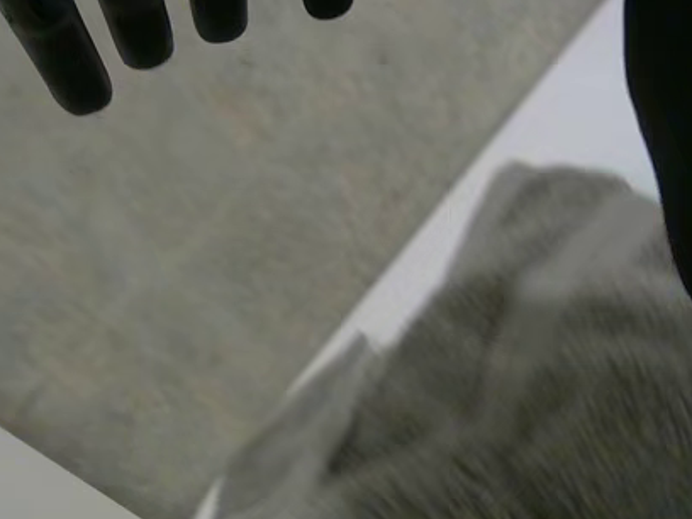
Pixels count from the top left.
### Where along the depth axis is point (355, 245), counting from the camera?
Depth: 19.2 in.

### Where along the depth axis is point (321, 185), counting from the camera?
Depth: 18.7 in.

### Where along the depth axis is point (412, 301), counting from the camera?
Depth: 16.1 in.

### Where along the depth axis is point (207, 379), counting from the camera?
Depth: 18.6 in.

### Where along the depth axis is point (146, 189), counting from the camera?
Depth: 17.6 in.

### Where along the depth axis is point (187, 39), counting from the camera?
Depth: 17.4 in.

